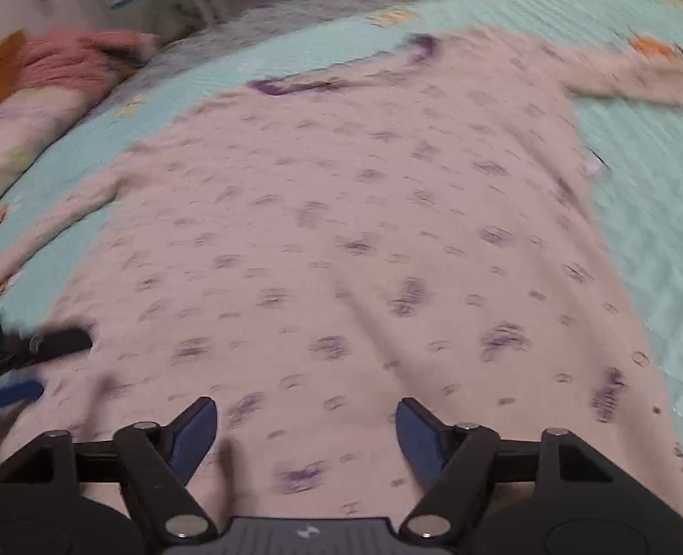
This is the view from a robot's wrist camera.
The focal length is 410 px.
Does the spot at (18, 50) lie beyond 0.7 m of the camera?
Yes.

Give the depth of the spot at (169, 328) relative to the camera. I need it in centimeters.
Approx. 22.8 cm.

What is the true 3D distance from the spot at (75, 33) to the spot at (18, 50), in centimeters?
Approx. 44.2 cm.

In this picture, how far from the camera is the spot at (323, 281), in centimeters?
Approx. 21.5 cm.

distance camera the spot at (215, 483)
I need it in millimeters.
Approx. 136 mm.

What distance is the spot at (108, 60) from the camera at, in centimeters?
Approx. 109.9 cm.

